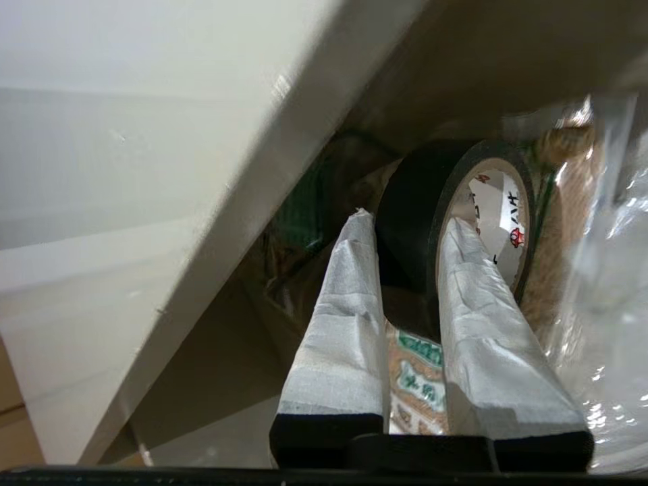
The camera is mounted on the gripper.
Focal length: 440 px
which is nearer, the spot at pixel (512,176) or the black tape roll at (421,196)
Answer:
the black tape roll at (421,196)
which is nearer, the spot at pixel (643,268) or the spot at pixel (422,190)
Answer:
the spot at pixel (422,190)
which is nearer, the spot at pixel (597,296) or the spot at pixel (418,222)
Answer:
the spot at pixel (418,222)
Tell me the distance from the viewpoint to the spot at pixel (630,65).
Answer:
about 21.3 cm
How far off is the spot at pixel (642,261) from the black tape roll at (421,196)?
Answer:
about 18.0 cm
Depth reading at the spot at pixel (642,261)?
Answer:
about 22.2 cm
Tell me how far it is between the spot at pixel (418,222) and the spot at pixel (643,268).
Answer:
about 18.2 cm
